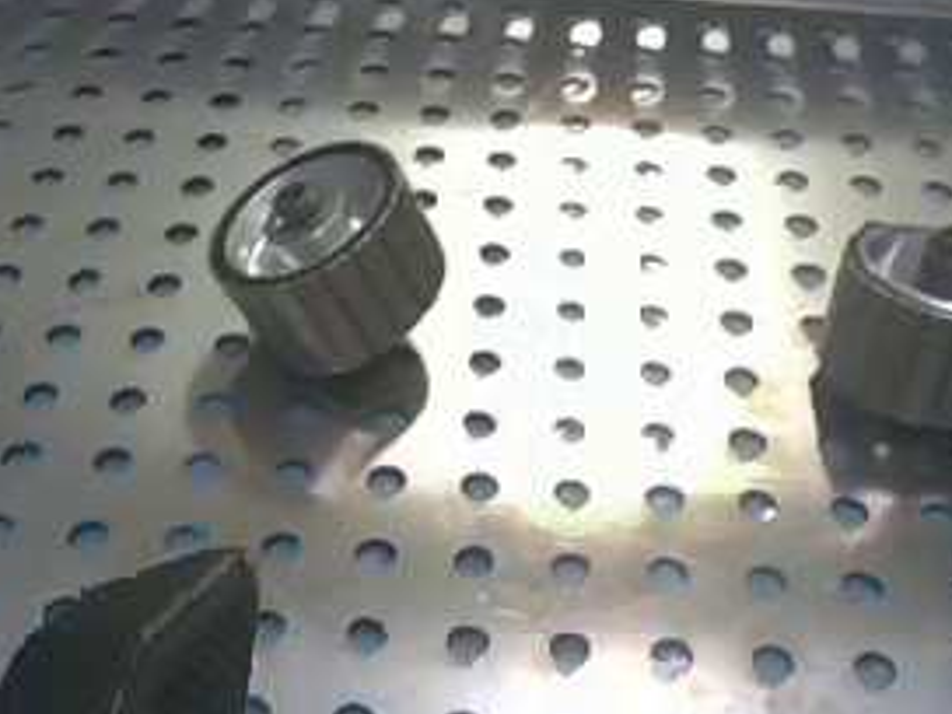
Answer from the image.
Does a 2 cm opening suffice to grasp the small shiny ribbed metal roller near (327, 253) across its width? no
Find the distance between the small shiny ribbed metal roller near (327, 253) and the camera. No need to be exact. 22 cm
